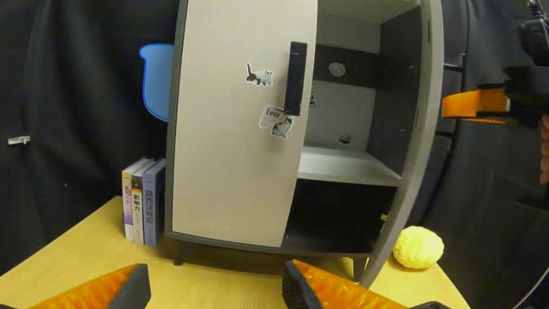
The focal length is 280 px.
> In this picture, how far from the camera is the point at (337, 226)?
0.758 m
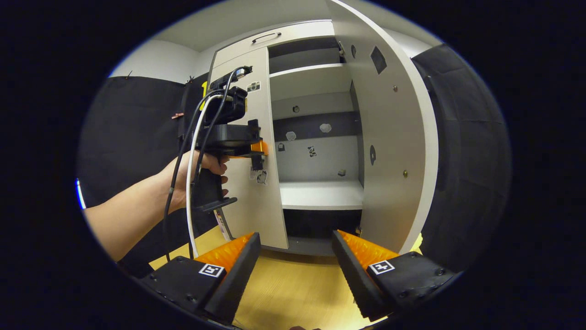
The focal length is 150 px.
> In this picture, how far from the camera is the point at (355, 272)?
0.069 m
